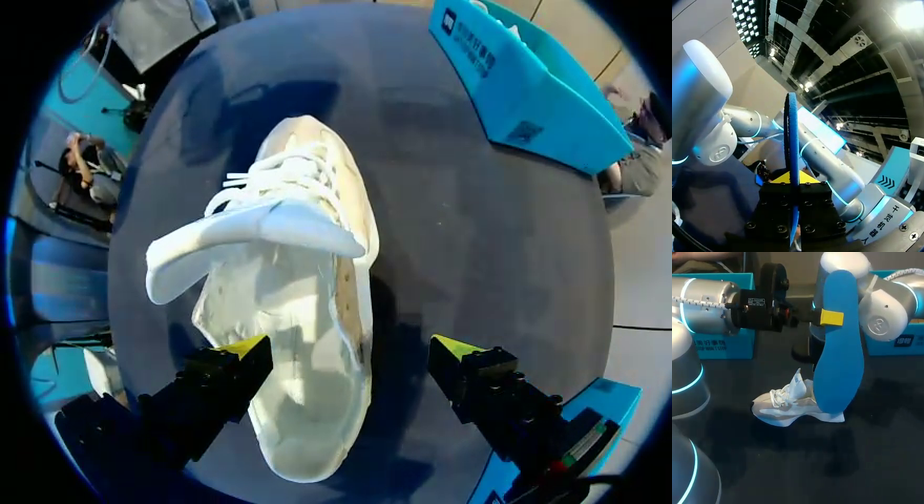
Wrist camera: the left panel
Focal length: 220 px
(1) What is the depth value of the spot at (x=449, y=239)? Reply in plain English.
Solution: It's roughly 8.2 inches from the lens.
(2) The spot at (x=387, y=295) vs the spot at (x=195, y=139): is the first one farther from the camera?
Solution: No
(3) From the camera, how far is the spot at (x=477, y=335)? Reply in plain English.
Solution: It's about 7.6 inches away.
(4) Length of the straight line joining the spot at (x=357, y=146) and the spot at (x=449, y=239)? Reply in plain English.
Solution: I'd say 5.5 inches.
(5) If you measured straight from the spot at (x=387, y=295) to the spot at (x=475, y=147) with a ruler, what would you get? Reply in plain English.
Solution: Straight line: 8.4 inches.
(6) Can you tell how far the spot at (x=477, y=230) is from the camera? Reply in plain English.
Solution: Looks like 8.2 inches.
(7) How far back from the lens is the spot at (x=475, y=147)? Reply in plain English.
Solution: 8.7 inches from the camera.
